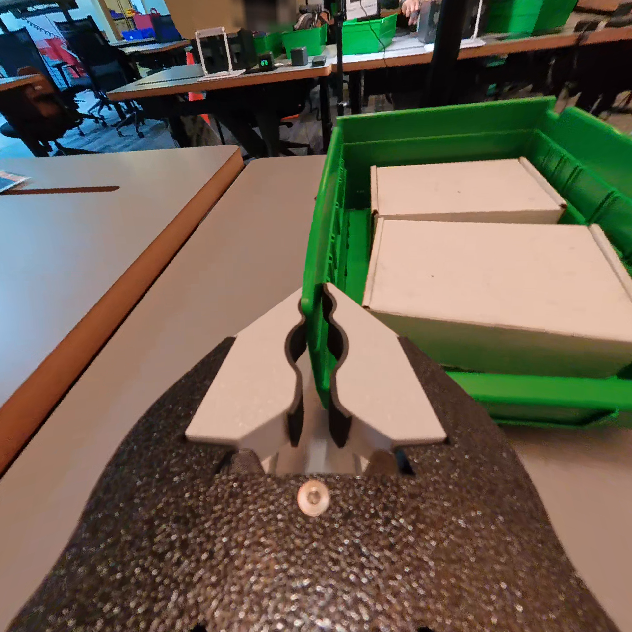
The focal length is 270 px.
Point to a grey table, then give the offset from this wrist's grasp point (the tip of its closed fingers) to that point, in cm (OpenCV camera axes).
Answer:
[219, 273], offset (-10.9, -3.3, 14.6)

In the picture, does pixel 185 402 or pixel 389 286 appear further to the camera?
pixel 389 286

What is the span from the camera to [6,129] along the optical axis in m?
2.35

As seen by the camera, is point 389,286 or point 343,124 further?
point 343,124

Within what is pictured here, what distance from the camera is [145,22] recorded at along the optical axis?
13.875 ft

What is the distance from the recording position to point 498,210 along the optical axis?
223mm

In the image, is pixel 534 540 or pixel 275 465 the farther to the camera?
pixel 275 465

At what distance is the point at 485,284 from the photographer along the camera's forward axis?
16.9 centimetres

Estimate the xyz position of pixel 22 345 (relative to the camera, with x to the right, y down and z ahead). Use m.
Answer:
(-0.248, 0.025, 0.224)

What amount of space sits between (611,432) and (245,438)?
0.726 ft

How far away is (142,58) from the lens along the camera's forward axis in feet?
10.66

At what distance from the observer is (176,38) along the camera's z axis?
3.83 metres

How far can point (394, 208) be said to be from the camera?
24.3 centimetres

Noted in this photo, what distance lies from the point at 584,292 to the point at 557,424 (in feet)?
0.26

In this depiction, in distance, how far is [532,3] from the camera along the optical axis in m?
1.08

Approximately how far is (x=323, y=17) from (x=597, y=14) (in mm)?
1313

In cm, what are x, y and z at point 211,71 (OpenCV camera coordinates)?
(-54.5, -128.0, 138.7)

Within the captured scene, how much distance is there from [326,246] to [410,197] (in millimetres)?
143
